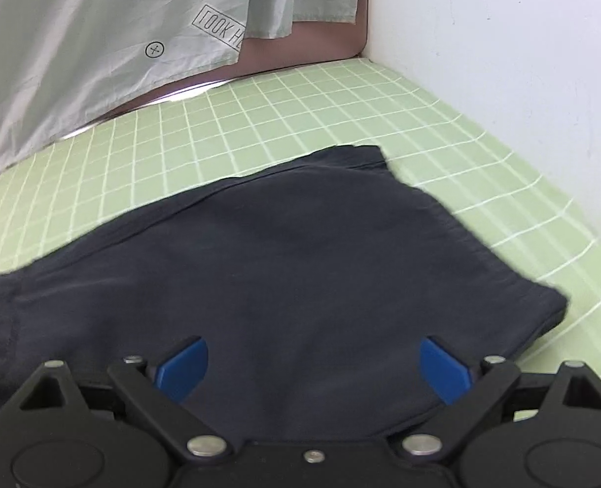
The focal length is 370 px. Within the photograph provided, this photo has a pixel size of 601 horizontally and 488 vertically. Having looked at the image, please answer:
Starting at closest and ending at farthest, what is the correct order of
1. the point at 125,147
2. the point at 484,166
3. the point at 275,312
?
the point at 275,312
the point at 484,166
the point at 125,147

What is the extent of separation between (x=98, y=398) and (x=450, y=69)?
1.662ft

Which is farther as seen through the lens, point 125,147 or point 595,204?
point 125,147

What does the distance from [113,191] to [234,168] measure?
147 millimetres

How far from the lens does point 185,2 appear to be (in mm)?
450

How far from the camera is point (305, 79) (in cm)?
54.9

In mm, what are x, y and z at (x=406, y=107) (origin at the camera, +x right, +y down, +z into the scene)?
(142, -188, 463)

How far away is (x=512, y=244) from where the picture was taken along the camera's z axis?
281 millimetres

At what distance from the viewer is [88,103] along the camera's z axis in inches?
19.57

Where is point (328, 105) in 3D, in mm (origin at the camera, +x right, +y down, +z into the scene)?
(36, -190, 478)

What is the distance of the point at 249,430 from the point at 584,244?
325 mm

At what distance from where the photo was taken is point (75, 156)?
461 mm

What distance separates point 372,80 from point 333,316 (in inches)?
17.07

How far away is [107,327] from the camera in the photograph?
0.777 ft

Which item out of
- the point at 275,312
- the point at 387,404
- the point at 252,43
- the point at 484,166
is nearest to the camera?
the point at 387,404

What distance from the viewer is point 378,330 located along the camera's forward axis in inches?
8.94

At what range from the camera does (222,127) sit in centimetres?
46.0

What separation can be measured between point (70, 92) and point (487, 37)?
1.981 ft

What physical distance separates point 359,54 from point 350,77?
11.3 centimetres

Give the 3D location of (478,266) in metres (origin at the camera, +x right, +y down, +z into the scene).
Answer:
(0.131, 0.016, 0.248)

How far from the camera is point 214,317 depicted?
240 millimetres

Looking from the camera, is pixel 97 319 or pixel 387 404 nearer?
pixel 387 404
